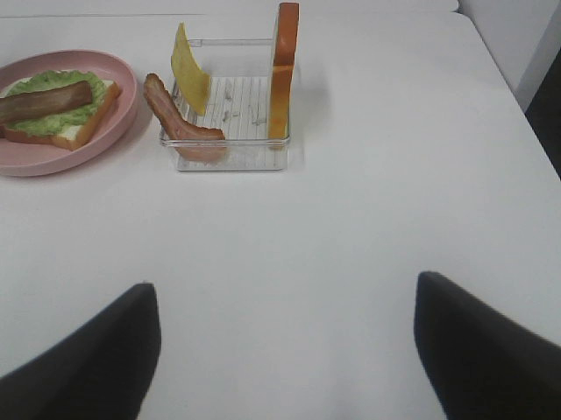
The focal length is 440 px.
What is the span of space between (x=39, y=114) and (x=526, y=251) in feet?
1.71

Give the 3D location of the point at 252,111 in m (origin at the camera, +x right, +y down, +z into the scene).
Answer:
(-0.034, -0.101, 0.539)

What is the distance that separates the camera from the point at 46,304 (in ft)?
1.24

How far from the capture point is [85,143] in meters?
0.50

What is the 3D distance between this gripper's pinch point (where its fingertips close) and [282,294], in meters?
0.26

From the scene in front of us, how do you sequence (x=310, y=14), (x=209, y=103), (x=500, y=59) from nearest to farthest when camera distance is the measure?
(x=209, y=103) → (x=500, y=59) → (x=310, y=14)

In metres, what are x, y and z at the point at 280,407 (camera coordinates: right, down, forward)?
(0.000, 0.155, 0.320)

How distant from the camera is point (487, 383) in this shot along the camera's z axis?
3.33 inches

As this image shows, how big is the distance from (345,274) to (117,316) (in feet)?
1.02

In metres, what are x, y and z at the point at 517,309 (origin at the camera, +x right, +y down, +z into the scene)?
(0.196, 0.096, 0.366)

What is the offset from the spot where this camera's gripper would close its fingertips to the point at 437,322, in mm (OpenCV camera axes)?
(37, 0, -15)

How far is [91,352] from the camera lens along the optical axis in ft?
0.27

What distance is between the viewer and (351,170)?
472 millimetres

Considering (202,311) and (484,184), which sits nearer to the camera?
(202,311)

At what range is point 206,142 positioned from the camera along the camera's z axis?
442mm

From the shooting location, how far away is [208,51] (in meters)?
0.57

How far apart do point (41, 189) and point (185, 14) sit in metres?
0.37

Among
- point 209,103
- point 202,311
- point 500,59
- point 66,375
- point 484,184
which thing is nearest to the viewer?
point 66,375

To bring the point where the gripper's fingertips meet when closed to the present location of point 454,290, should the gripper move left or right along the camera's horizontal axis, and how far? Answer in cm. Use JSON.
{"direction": "right", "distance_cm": 4.1}

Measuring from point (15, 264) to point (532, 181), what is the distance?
510mm

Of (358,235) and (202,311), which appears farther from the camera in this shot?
(358,235)

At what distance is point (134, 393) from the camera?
101 millimetres

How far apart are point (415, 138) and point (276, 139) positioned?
0.17 meters

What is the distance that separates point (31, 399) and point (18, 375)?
0.035 ft

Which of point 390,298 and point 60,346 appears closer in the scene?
point 60,346

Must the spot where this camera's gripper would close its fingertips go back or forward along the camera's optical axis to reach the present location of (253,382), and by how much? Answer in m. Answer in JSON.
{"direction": "forward", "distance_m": 0.211}

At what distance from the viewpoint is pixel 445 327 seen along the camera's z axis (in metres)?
0.10
